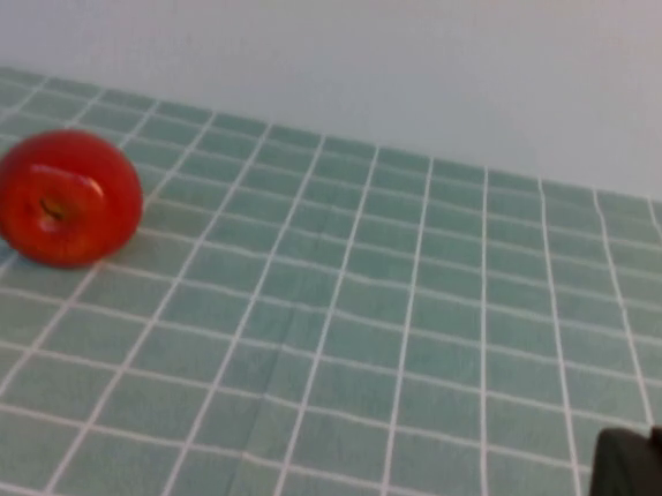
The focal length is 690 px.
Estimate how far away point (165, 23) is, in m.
0.578
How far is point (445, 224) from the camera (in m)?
0.543
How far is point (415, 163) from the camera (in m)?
0.607
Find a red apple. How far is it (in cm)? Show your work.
Pixel: (68, 196)
Edge pixels: (72, 129), (72, 268)
Apparent span = 268 - 129 = 139 px
Physical span ≈ 7.9 cm
Distance from the camera = focal length * physical span / apparent span = 690 * 7.9 / 139 = 39.2 cm
